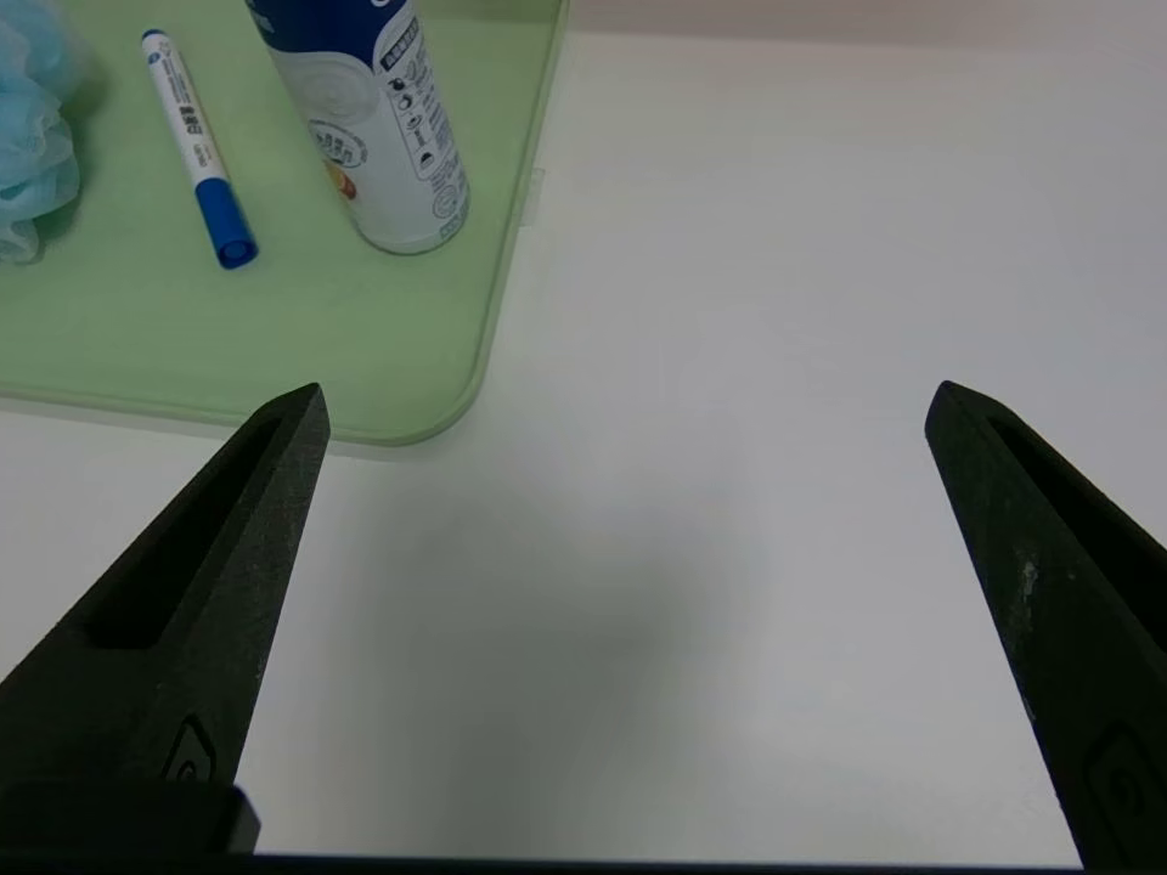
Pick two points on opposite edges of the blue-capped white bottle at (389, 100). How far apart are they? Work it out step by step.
Physical span: about 4.5 cm
Endpoints: (313, 136), (434, 80)
Apparent span = sqrt((434 - 313)^2 + (136 - 80)^2) = 133 px
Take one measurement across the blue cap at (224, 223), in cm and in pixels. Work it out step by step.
Physical span: about 4.0 cm
Endpoints: (206, 180), (243, 265)
Apparent span = sqrt((243 - 206)^2 + (265 - 180)^2) = 93 px
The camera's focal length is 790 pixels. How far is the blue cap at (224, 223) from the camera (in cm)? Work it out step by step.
Distance from the camera = focal length * physical span / apparent span = 790 * 4.0 / 93 = 34.0 cm
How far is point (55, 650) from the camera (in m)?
0.07
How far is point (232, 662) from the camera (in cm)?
8.4
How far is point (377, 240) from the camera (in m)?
0.32
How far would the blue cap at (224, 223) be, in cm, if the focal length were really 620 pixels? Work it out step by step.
Distance from the camera = focal length * physical span / apparent span = 620 * 4.0 / 93 = 26.7 cm
